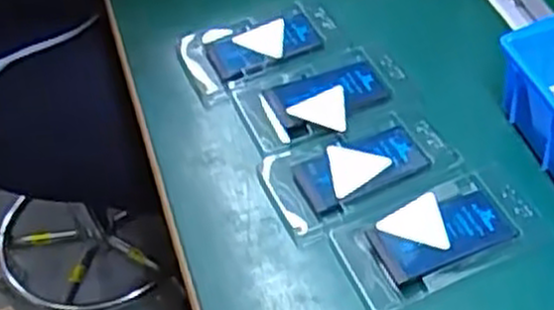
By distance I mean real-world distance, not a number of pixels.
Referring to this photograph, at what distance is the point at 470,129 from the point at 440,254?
4.50 inches

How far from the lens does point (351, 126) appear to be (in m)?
0.565

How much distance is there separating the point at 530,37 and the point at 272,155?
19.4 cm

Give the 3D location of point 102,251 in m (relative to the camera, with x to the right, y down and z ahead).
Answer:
(-0.291, 0.162, 1.370)

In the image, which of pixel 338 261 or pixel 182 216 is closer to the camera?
pixel 338 261

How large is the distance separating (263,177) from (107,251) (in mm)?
877

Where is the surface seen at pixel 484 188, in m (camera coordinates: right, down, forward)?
(0.136, 0.022, 0.511)

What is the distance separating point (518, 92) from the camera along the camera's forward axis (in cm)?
51.6

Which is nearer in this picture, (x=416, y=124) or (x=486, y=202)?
(x=486, y=202)

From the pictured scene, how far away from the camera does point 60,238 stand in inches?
52.35

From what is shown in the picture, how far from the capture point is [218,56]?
635 mm

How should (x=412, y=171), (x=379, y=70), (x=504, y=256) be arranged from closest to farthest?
(x=504, y=256)
(x=412, y=171)
(x=379, y=70)

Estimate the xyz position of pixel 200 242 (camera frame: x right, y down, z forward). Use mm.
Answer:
(-50, 58, 531)

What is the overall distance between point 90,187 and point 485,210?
0.560 m

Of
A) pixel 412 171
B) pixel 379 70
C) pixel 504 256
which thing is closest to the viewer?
pixel 504 256

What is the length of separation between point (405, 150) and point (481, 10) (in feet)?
0.617

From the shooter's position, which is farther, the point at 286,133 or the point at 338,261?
the point at 286,133

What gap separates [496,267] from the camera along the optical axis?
47.1cm

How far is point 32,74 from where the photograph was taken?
88.2 centimetres

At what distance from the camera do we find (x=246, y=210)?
53.8 cm

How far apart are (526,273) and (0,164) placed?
0.646m

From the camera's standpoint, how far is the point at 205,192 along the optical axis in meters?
0.560

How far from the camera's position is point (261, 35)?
0.644m
